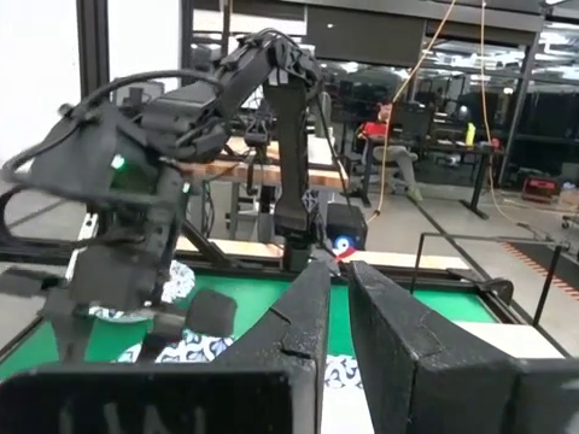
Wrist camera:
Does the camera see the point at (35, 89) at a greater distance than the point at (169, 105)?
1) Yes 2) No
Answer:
1) Yes
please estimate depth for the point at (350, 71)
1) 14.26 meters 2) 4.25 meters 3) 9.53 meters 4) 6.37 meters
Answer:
2) 4.25 meters
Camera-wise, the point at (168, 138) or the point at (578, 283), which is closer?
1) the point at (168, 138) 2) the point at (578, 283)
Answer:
1) the point at (168, 138)
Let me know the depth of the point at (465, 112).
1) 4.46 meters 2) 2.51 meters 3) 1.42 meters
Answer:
1) 4.46 meters
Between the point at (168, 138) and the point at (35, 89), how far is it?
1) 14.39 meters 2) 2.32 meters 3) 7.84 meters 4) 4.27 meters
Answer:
4) 4.27 meters
